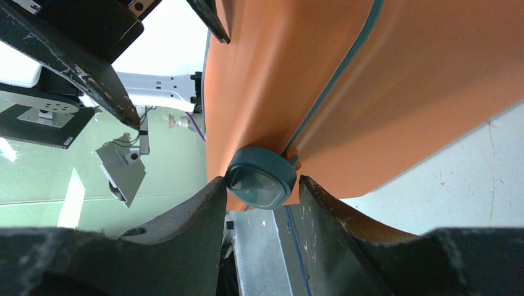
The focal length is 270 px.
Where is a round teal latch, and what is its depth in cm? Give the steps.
Pixel: (261, 174)
Endpoints: (230, 163), (290, 193)
Span in the image = √((290 − 230)² + (193 − 163)²) = 67 px
Physical span ≈ 3.4 cm
Depth = focal length × physical span / span in the image = 270 × 3.4 / 67 = 13.7 cm
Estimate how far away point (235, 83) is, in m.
0.123
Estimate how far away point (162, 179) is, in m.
1.567
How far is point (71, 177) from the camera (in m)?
1.502
